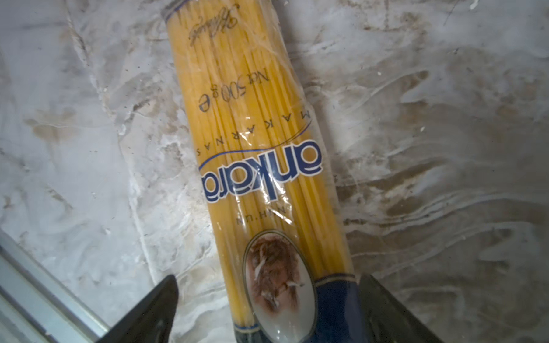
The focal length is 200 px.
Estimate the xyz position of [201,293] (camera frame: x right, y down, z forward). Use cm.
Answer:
(-5.3, 8.2, 14.8)

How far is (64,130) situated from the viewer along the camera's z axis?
0.554ft

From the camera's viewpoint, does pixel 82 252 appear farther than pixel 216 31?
Yes

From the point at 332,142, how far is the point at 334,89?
3.2cm

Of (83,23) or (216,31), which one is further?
(83,23)

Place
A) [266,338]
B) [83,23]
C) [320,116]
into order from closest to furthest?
1. [266,338]
2. [320,116]
3. [83,23]

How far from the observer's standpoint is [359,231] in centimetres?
13.0

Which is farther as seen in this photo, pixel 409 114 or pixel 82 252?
pixel 82 252

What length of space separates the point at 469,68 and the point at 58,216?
12.38 inches

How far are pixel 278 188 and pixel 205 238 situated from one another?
73 mm

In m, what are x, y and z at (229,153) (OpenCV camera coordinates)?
(-0.026, -0.010, 0.117)

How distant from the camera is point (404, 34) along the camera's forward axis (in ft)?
0.411

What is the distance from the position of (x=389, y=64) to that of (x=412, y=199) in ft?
0.254

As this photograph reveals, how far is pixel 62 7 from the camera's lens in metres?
0.169

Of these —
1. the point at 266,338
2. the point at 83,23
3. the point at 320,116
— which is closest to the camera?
the point at 266,338

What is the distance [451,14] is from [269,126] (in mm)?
123

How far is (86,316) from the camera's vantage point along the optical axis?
0.166 meters

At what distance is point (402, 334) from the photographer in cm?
6.7

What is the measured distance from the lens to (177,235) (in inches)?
5.96

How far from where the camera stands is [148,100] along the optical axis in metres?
0.155

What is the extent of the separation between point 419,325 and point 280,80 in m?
0.111

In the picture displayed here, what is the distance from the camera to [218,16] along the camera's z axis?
115mm

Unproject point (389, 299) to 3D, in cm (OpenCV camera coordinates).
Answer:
(4.2, 4.4, 7.7)
